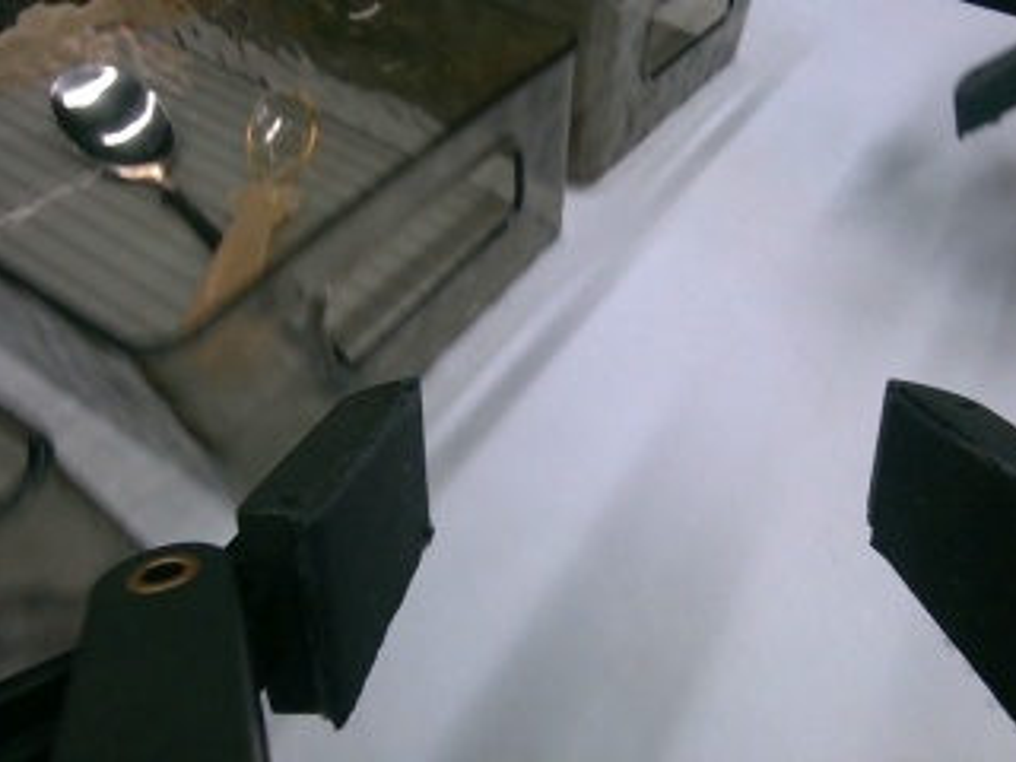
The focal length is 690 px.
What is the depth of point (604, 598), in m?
0.185
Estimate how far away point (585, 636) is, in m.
0.178
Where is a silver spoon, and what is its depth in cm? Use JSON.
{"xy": [112, 115], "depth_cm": 25.1}
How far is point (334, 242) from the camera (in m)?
0.153
